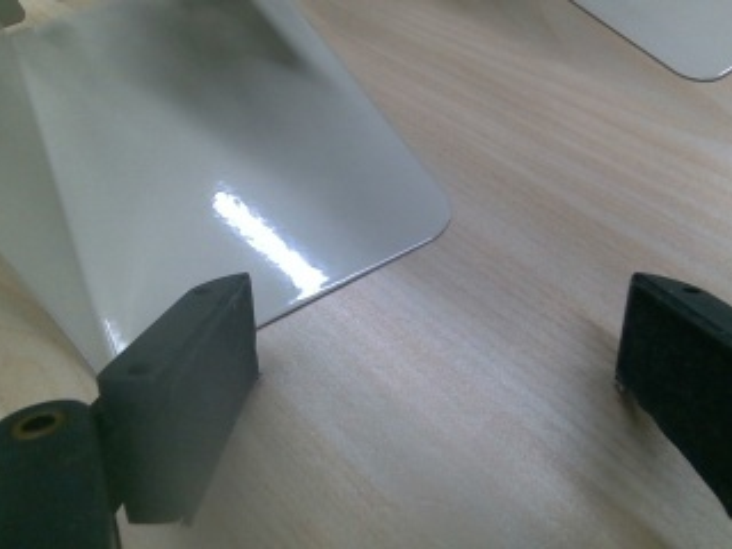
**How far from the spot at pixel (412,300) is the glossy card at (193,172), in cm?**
Looks like 6.8 cm.

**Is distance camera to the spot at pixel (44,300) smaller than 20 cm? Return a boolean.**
True

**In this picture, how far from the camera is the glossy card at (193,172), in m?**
I'd estimate 0.133 m.

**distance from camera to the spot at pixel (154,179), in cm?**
Roughly 13.3 cm from the viewpoint.

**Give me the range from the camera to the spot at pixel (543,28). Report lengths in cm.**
It's about 15.5 cm away.

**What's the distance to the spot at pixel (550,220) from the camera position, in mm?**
Around 120 mm.

